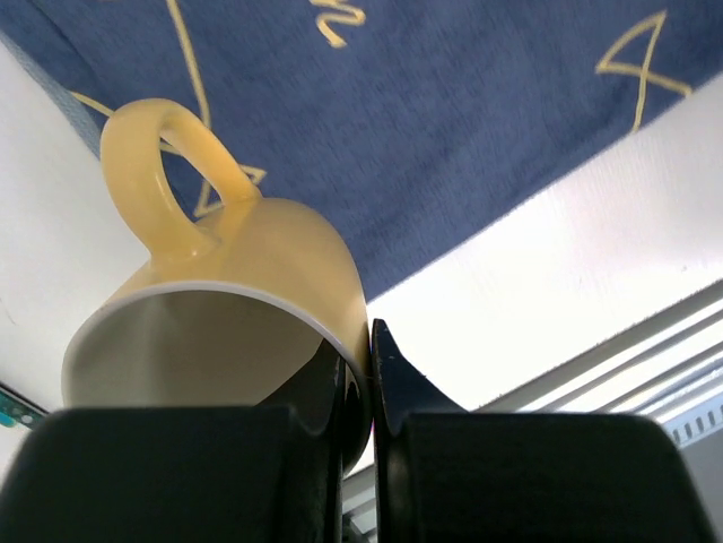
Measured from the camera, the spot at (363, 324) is 13.6 cm away.
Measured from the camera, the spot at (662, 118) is 28.5 cm away.
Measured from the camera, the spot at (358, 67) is 24.5 cm away.
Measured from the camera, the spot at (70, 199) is 25.4 cm away.
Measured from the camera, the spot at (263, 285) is 11.0 cm away.
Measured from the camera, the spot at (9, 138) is 23.9 cm away.
